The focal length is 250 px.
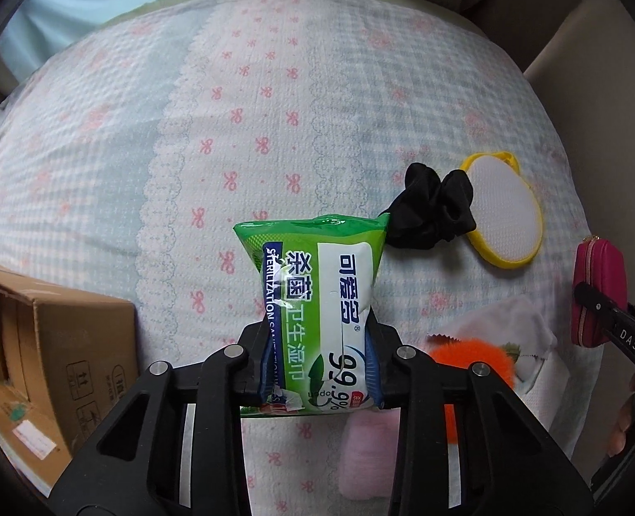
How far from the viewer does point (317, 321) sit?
0.094 m

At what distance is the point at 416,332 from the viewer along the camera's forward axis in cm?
17.2

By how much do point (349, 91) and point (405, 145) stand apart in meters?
0.075

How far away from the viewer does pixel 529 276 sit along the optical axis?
0.612 feet

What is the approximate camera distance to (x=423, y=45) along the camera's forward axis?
8.94 inches

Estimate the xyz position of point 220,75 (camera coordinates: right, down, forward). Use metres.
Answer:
(-0.099, -0.180, 0.193)

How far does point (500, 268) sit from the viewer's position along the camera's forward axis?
0.174m

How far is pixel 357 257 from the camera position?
10.5cm

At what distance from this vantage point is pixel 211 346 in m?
0.162

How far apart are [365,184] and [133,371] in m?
0.234

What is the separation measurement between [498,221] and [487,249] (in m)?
0.028

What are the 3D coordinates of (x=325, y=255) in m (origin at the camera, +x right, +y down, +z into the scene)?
(0.003, -0.001, 0.103)

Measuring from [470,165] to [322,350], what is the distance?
19.2 centimetres

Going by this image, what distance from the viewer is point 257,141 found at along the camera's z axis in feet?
0.608

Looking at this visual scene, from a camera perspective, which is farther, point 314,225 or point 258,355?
point 314,225

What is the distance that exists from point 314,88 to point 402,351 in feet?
0.741

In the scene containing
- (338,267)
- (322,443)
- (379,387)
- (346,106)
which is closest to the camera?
(379,387)

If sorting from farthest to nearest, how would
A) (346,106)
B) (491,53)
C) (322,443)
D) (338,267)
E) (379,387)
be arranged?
(491,53)
(346,106)
(322,443)
(338,267)
(379,387)

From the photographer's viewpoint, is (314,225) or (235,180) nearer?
(314,225)

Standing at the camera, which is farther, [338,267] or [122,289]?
[122,289]

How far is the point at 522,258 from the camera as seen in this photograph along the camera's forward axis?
0.548 ft

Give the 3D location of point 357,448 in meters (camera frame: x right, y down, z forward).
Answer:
(0.025, 0.122, 0.128)

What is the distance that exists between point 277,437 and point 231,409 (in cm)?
13.4
